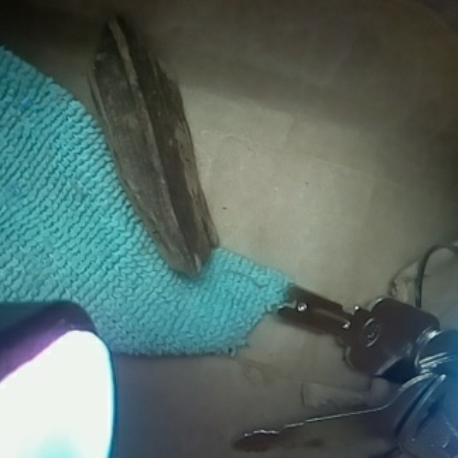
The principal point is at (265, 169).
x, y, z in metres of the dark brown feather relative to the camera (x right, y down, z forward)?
(-0.028, -0.005, 0.118)
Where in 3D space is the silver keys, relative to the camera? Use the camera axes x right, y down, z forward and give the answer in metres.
(0.038, 0.059, 0.137)
